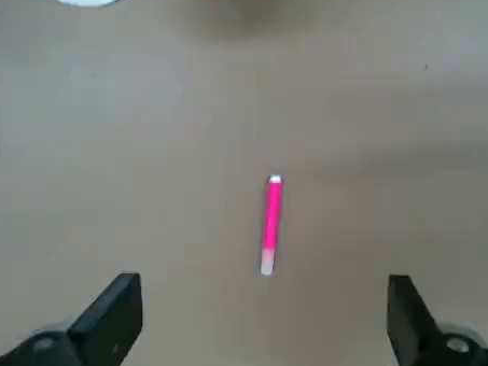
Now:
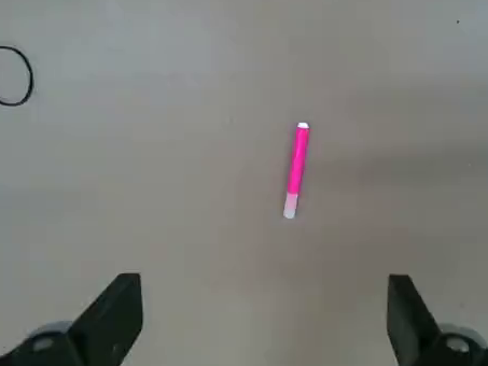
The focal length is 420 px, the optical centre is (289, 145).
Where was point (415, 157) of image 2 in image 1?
[391, 203]
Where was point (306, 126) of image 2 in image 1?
[279, 179]
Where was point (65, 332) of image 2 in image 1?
on the gripper
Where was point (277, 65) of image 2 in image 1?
[245, 118]
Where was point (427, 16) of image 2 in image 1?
[394, 62]
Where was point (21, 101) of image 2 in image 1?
out of view
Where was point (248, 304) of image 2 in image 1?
[229, 364]
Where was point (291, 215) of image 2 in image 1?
[269, 271]
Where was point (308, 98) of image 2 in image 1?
[279, 150]
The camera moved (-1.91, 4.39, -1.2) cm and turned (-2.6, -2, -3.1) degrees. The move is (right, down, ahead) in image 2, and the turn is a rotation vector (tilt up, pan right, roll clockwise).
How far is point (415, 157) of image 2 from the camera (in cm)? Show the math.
Match in image 1: (391, 203)
Lens distortion: small
Without the rotation = (391, 203) rotated by (2.6, 2, 3.1) degrees = (403, 190)
Parallax in y = 190 - 157 = 33 px
Pixels from centre = 190 - 145 = 45 px
Depth = (focal length × move down - pixels from centre × move ahead) / parallax = (420 × 4.39 - 45 × (-1.2)) / 33 = (1843.8 - (-54)) / 33 = 1897.8 / 33 = 57.5 cm
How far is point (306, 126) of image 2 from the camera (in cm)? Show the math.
Match in image 1: (279, 179)
Lens distortion: small
Without the rotation = (279, 179) rotated by (2.6, 2, 3.1) degrees = (292, 160)
Parallax in y = 160 - 126 = 34 px
Pixels from centre = 160 - 145 = 15 px
Depth = (focal length × move down - pixels from centre × move ahead) / parallax = (420 × 4.39 - 15 × (-1.2)) / 34 = (1843.8 - (-18)) / 34 = 1861.8 / 34 = 54.8 cm
